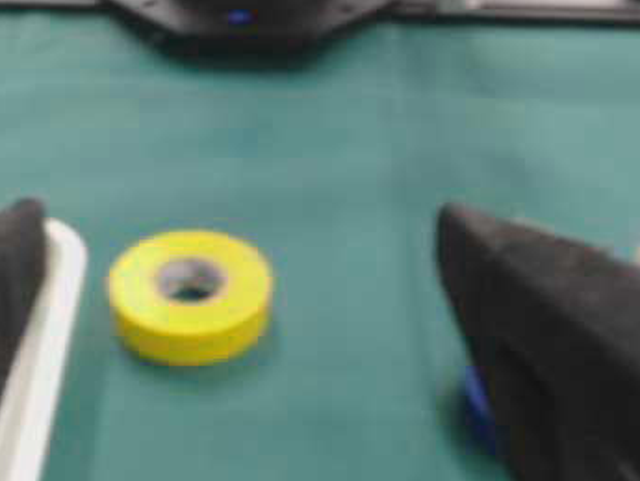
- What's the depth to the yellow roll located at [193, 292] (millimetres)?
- Close to 575 mm.
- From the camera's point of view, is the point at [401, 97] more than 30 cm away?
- Yes.
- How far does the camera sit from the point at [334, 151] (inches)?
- Depth: 26.9 in.
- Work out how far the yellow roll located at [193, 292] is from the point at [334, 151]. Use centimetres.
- Just about 15.0 cm.
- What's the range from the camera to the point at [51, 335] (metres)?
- Its depth is about 0.492 m.
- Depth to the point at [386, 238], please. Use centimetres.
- Roughly 62.4 cm.
